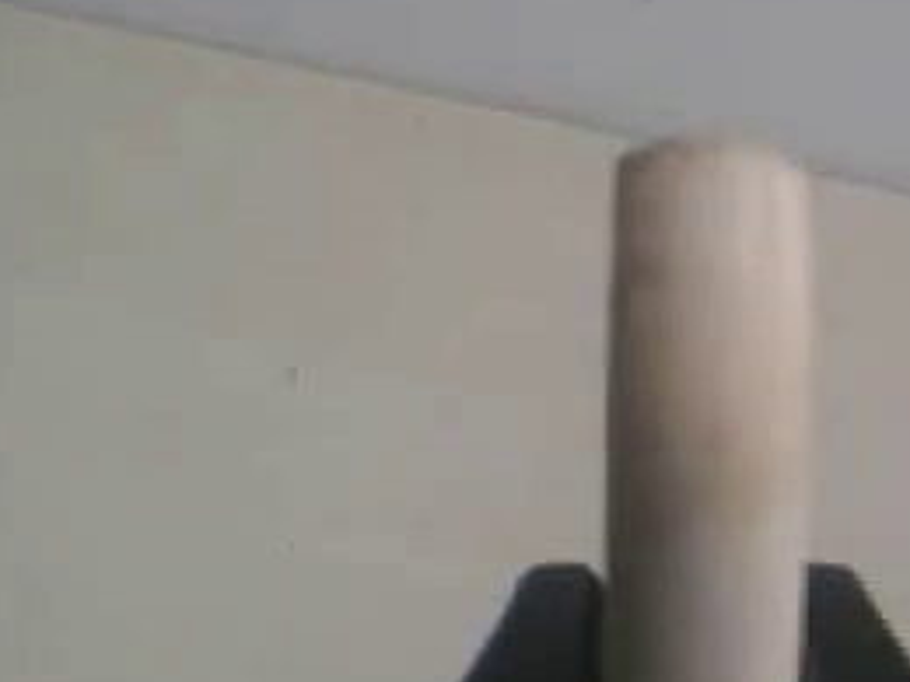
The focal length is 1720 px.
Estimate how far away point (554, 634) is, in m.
0.104
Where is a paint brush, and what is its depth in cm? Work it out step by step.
Pixel: (708, 389)
Edge pixels: (603, 630), (802, 633)
Size in pixels = √((802 - 603)² + (633 - 630)²) = 199 px
Real size ≈ 1.1 cm
Depth = focal length × real size / size in pixels = 1720 × 1.1 / 199 = 9.5 cm
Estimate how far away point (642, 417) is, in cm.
8.8
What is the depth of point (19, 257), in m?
0.403
